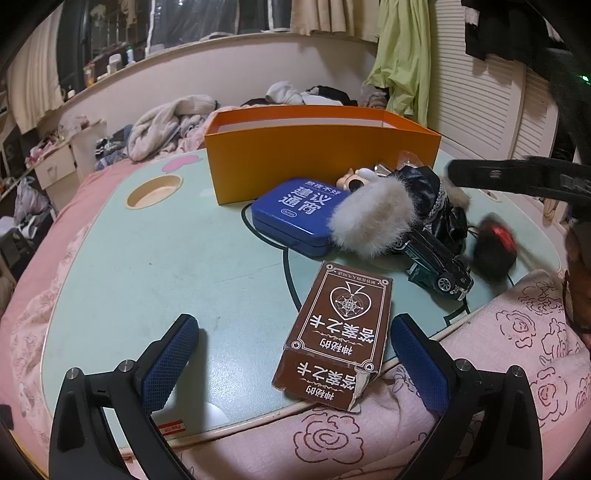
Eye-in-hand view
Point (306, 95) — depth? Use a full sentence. From the viewpoint of this photo, point (306, 95) is 1005 millimeters away.
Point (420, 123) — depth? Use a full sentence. From the viewpoint of this photo, point (420, 123) is 779 millimeters away.
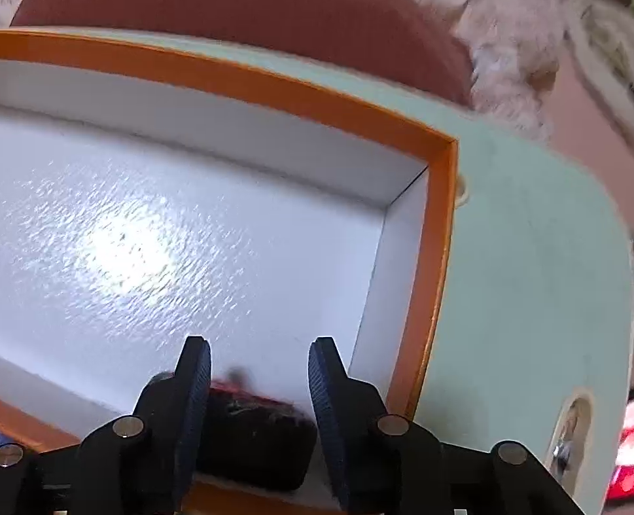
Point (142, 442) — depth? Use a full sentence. From the viewpoint of this photo, point (142, 442) is 64 millimeters away.
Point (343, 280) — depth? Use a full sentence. From the viewpoint of this photo, point (343, 280) is 171 millimeters away.
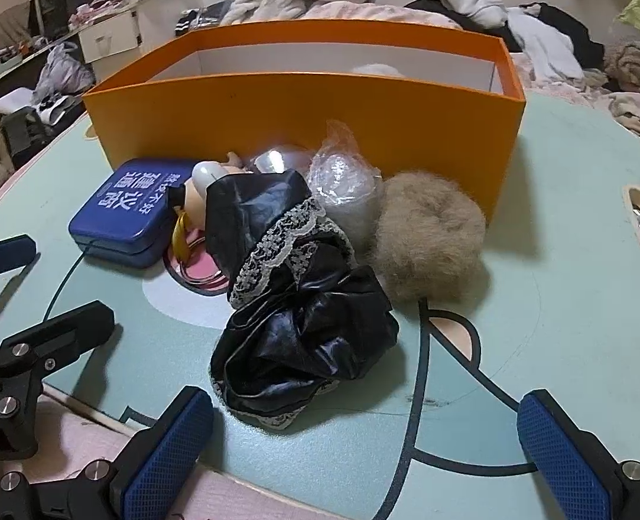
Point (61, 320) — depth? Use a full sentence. From the viewpoint of this photo, point (61, 320) is 112 millimeters away.
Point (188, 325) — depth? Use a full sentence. From the viewpoint of this photo, point (188, 325) is 138 millimeters away.
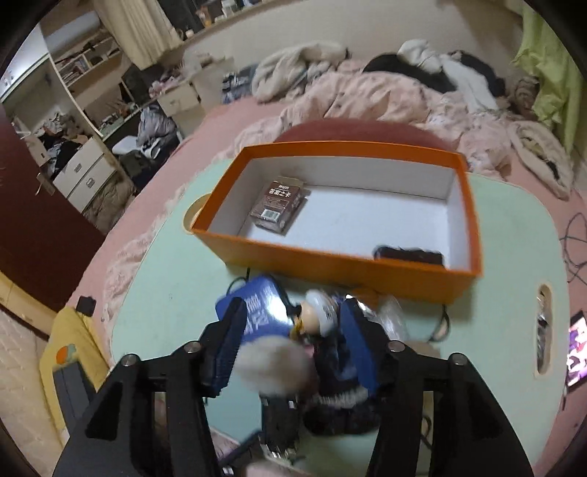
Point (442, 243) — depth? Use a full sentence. From the viewpoint of this photo, point (442, 243) is 172 millimeters away.
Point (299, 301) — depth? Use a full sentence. From the viewpoint of this photo, point (299, 301) is 183 millimeters away.
